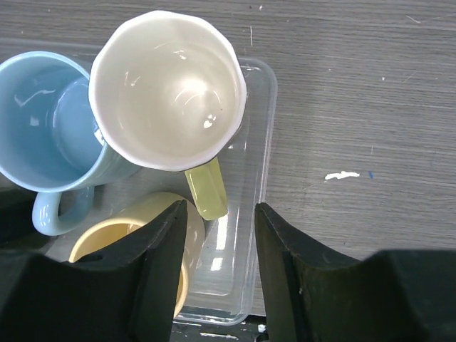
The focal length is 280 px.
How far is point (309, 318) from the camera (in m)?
0.062
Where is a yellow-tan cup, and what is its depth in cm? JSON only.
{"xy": [130, 216], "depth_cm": 17.7}
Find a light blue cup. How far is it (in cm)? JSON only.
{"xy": [54, 151], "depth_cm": 24.8}
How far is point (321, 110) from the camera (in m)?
0.252
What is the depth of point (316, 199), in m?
0.262
